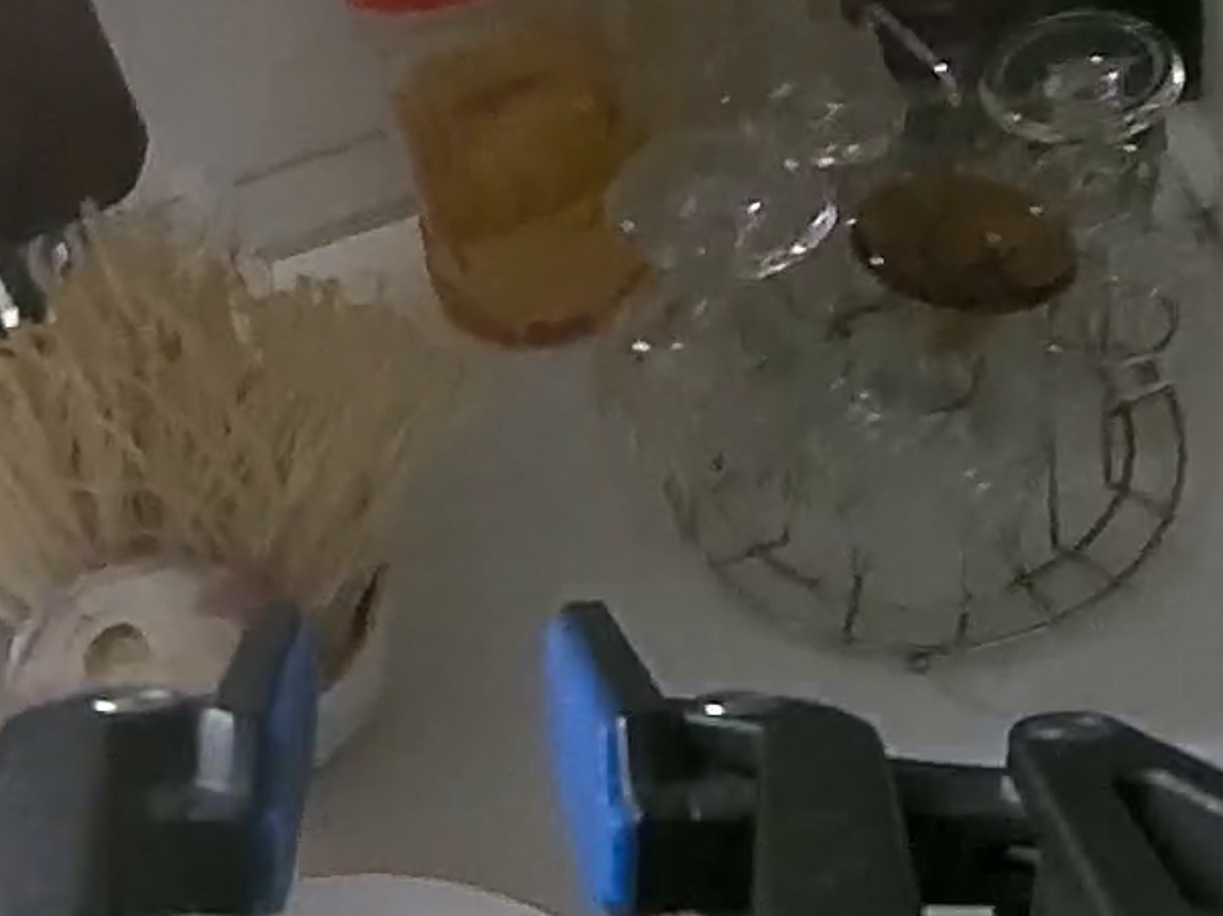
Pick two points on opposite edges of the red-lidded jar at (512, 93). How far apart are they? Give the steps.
Physical size ≈ 8.1 cm
Edge pixels: (399, 126), (611, 65)
Size in pixels = sqrt((611 - 399)^2 + (126 - 65)^2) = 221 px
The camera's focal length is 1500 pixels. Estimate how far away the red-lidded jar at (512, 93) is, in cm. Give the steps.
Distance from the camera = focal length * physical size / size in pixels = 1500 * 8.1 / 221 = 55.0 cm
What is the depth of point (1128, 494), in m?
0.434
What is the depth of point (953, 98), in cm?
42.3
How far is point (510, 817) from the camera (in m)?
0.413
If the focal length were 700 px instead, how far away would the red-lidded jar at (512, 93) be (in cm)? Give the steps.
Distance from the camera = focal length * physical size / size in pixels = 700 * 8.1 / 221 = 25.7 cm
